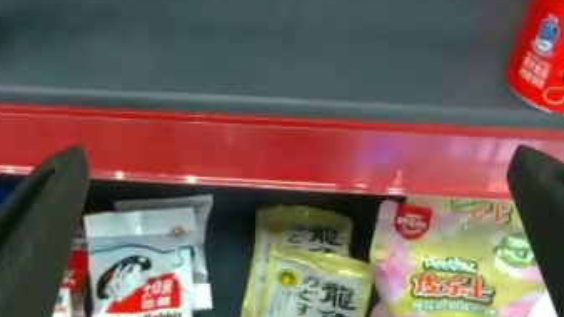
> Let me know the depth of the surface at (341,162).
Roughly 294 mm.
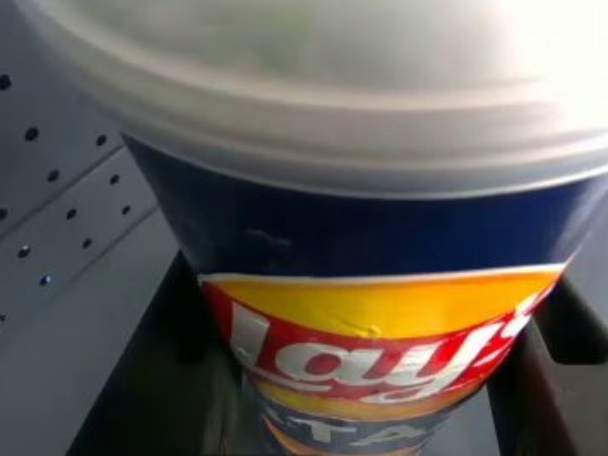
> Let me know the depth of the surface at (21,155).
Roughly 212 mm.
